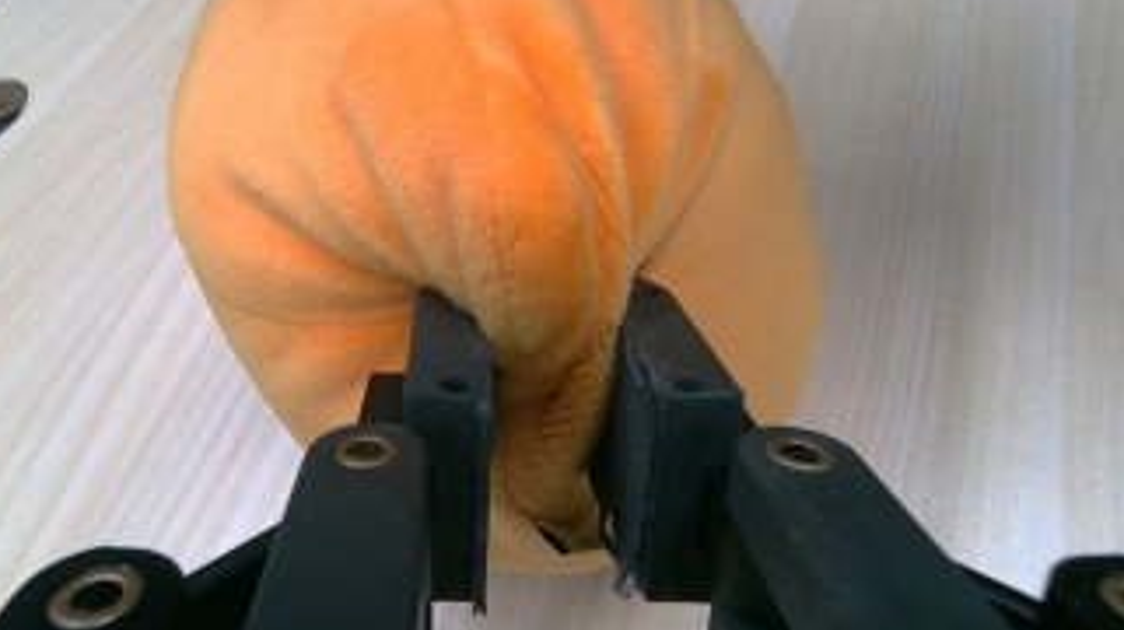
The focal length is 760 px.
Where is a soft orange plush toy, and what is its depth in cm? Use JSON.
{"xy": [484, 120], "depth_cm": 8.0}
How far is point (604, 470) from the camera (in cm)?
9.2
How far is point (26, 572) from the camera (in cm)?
20.5
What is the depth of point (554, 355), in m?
0.088
